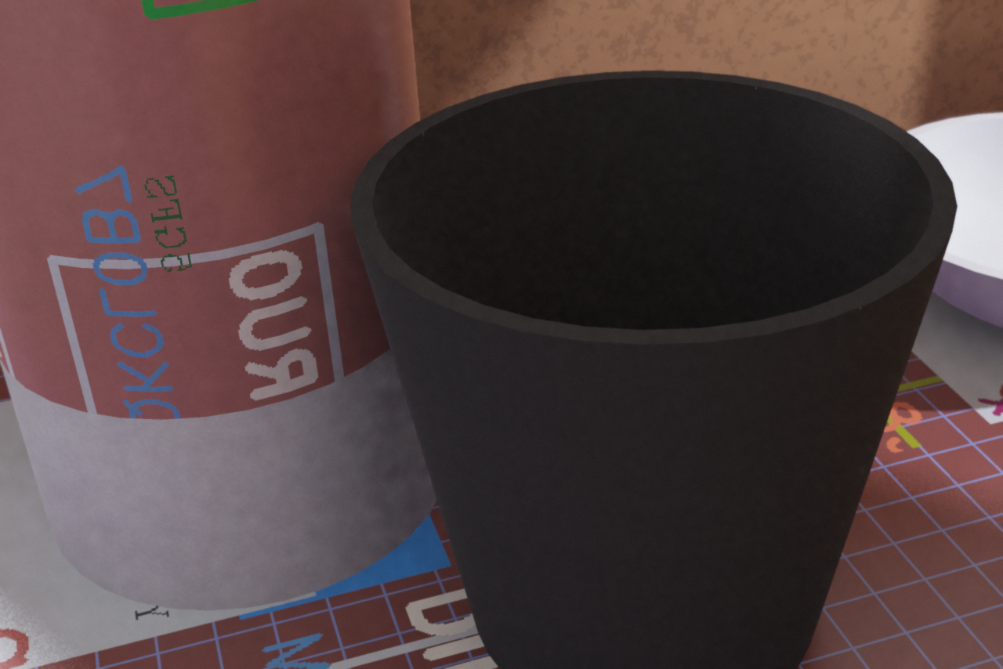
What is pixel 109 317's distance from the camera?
196 mm

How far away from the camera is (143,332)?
0.644ft

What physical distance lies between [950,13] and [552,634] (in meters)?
0.213

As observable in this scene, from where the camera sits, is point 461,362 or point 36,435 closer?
point 461,362

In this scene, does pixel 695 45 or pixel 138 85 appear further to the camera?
pixel 695 45

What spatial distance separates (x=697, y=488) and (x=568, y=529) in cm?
1.9

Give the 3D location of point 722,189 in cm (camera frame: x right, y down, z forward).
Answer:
(3.6, -2.4, 21.8)

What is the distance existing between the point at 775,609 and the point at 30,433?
0.406ft

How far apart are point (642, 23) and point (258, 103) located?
0.471ft

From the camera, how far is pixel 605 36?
0.994 feet

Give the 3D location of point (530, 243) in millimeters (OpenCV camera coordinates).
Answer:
(5, -15, 221)

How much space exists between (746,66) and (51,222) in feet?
0.606

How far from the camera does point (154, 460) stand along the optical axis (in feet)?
0.688

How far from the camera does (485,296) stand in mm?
218

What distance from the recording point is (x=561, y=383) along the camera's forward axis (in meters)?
0.156

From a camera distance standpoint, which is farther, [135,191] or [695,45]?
[695,45]

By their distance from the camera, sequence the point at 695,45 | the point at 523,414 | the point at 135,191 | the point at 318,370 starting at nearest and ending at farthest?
the point at 523,414, the point at 135,191, the point at 318,370, the point at 695,45

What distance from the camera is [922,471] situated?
0.248 metres

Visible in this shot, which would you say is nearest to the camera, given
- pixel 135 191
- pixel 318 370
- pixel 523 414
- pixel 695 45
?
pixel 523 414

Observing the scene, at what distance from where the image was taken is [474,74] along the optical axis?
297 millimetres

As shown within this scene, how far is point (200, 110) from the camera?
0.180m

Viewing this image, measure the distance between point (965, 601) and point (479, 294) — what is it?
0.094 m

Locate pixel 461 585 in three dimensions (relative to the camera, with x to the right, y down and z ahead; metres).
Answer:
(-0.007, 0.043, 0.229)
